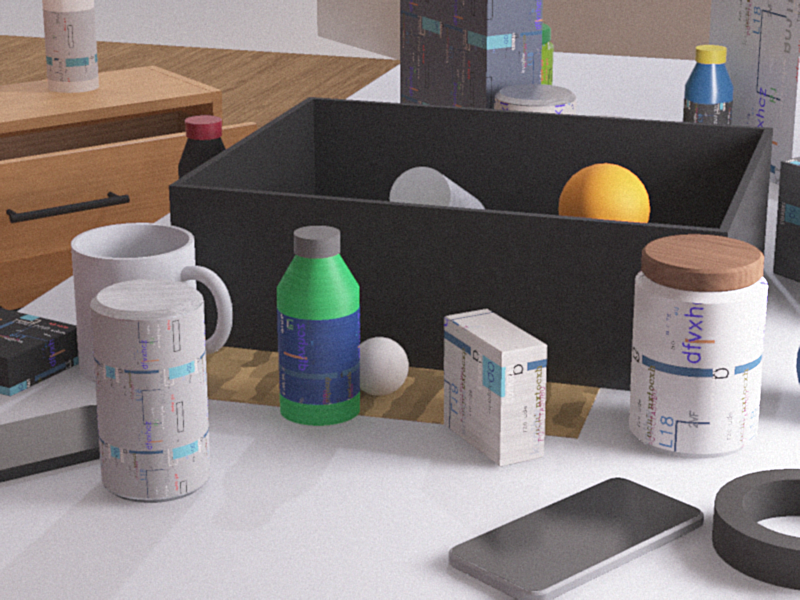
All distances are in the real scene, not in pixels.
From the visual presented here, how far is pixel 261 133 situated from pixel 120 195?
0.833 meters

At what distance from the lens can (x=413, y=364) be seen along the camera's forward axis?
4.119 feet

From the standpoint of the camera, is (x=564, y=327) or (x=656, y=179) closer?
(x=564, y=327)

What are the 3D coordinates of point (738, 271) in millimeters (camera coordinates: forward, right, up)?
(1071, 206, 17)

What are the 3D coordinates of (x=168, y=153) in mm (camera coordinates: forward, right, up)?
(2238, -295, 186)

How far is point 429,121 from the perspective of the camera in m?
1.506

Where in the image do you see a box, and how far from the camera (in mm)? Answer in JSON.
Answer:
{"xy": [494, 386], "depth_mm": 1086}

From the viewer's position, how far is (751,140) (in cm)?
143.0

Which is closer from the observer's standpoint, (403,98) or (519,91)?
(519,91)

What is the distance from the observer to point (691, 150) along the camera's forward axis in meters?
1.447

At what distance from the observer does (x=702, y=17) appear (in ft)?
16.034

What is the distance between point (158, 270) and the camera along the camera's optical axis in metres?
1.200

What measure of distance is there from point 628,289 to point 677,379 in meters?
0.115

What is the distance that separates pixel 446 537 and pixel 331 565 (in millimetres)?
73

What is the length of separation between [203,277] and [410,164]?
1.192 feet

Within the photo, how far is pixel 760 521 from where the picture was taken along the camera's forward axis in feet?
3.372

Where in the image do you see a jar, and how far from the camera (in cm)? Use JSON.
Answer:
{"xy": [697, 345], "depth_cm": 108.0}

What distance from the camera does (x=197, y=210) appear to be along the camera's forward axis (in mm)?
1267

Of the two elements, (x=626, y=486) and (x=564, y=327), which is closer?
(x=626, y=486)
